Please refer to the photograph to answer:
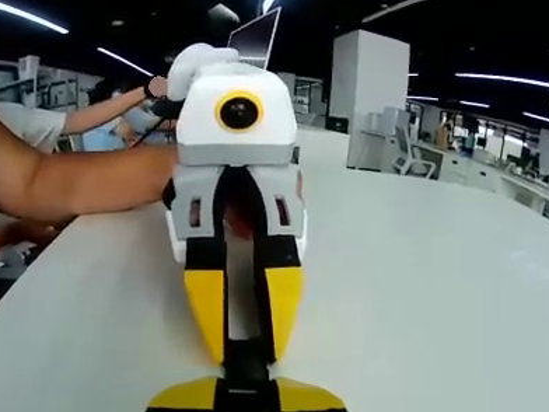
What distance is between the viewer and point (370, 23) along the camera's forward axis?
3995mm

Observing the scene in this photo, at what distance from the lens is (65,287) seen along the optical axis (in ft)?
0.583

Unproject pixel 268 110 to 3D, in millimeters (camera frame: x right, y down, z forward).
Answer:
(-3, -57, 170)

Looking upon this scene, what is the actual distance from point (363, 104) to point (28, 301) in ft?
16.137

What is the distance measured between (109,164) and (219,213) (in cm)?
20.5

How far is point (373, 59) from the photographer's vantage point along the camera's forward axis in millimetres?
4276

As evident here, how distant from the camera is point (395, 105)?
14.830 ft

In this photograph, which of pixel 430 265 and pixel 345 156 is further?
pixel 345 156

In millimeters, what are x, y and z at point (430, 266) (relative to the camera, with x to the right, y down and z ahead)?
(156, 54, 260)

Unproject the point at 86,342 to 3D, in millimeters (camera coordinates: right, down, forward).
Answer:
(-109, 76, 132)

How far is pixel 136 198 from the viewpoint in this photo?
1.042 ft

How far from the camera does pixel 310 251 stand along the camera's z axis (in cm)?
27.1

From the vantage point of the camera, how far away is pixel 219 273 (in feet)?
0.485

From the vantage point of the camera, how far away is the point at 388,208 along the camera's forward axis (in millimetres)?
435

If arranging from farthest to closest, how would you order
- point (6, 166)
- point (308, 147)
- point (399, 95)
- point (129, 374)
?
1. point (399, 95)
2. point (308, 147)
3. point (6, 166)
4. point (129, 374)

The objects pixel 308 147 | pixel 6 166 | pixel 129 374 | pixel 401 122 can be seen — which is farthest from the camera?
pixel 401 122

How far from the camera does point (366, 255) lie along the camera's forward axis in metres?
0.270

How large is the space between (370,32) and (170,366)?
5291 mm

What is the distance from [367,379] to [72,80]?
678.7cm

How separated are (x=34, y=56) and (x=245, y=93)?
6.009 meters

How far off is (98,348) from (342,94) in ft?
17.267

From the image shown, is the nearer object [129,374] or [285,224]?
[129,374]

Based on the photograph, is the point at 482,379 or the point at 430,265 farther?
the point at 430,265
